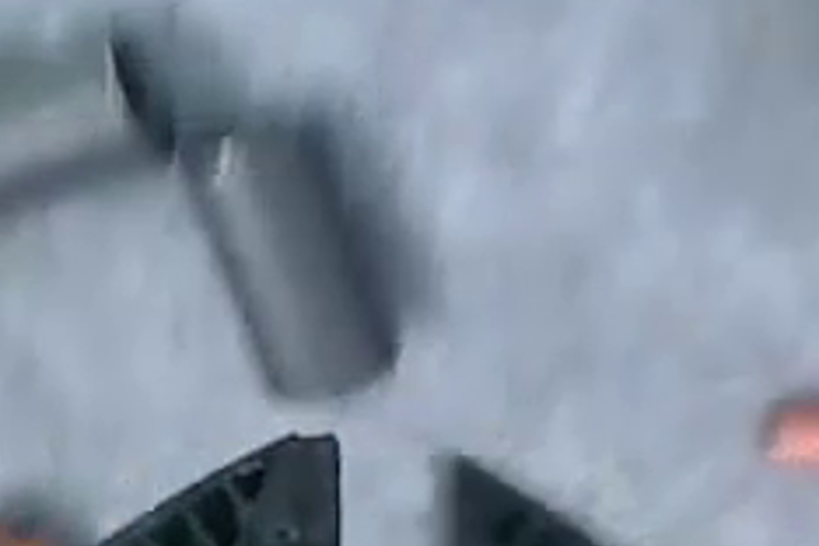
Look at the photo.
| the matte black cylindrical sleeve @ column 299, row 264 major axis length (millimetres) | 34 |
